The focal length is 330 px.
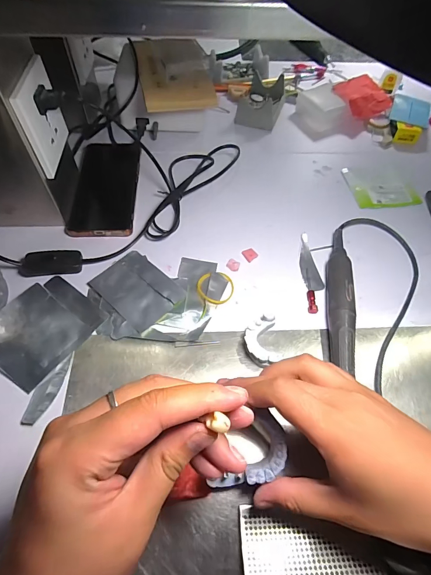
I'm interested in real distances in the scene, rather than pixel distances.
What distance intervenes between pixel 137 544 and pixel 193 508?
112 mm

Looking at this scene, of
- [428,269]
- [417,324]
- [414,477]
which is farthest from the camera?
[428,269]

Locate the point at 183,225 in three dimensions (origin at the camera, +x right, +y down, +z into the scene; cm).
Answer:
(-4.0, -7.8, 41.9)

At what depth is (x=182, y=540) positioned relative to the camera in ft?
0.816

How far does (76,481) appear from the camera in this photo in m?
0.148

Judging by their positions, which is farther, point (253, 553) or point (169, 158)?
point (169, 158)

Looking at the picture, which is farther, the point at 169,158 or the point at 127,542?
the point at 169,158

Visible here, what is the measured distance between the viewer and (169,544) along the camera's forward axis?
247 mm

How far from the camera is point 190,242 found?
0.409 m

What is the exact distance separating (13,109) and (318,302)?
13.74 inches

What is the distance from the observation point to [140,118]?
1.649 ft

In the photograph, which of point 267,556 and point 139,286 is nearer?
point 267,556

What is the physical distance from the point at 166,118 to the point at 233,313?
0.338 m

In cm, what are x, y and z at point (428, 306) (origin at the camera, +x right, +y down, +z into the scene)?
(23.7, 2.1, 37.0)

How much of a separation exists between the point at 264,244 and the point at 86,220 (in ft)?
0.817

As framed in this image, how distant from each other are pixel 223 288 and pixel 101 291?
133 mm

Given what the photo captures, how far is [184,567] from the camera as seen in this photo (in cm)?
24.1

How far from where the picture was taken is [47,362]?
316 millimetres

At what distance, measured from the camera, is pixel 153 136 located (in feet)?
1.661

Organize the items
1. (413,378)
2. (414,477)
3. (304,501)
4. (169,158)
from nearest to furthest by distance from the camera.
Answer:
(414,477) → (304,501) → (413,378) → (169,158)

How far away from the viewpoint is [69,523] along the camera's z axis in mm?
145

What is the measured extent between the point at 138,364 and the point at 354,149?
0.391 meters

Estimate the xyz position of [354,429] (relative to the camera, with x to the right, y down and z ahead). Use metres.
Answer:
(0.085, 0.087, 0.204)
